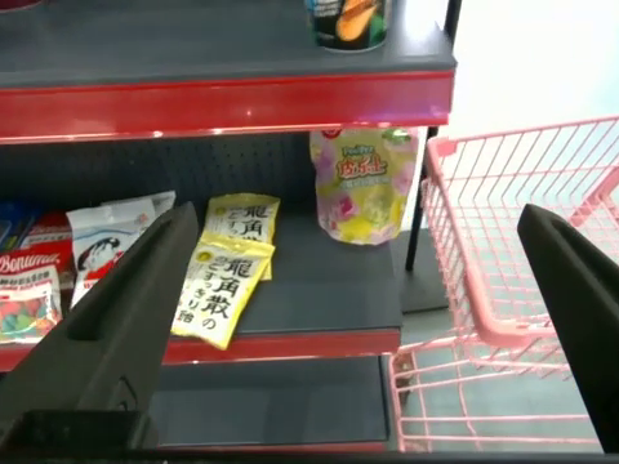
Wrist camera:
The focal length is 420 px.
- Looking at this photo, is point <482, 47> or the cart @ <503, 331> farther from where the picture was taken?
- Point <482, 47>
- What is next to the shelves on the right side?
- A pink wire shopping cart
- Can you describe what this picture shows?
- A robot's gripper is in front of dark shelves with red edges that hold packaged snacks, with a pink wire shopping cart to the right.
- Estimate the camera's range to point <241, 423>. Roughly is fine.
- 37 inches
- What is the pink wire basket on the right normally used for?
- Carrying shopping
